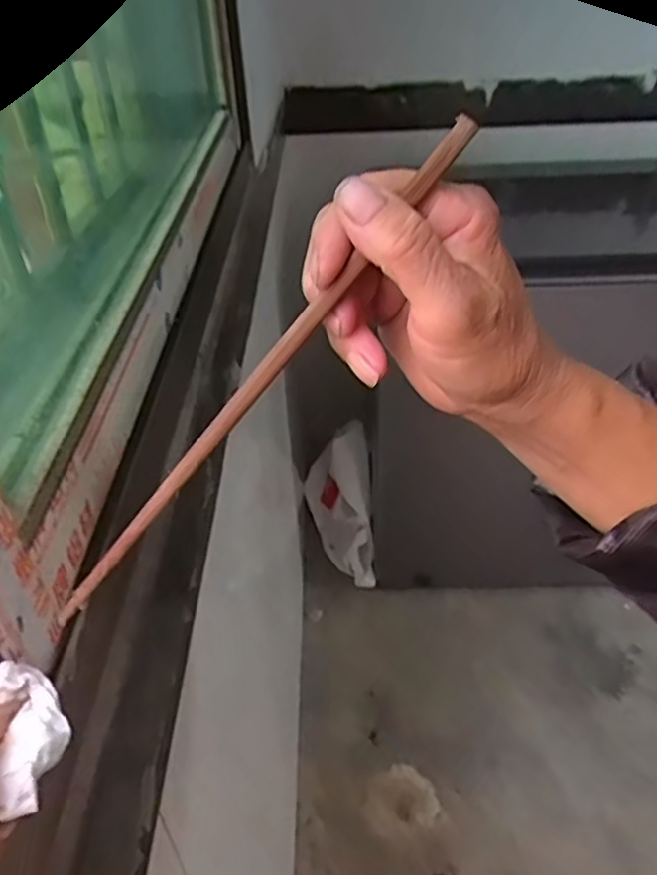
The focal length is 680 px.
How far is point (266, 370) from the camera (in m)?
0.241
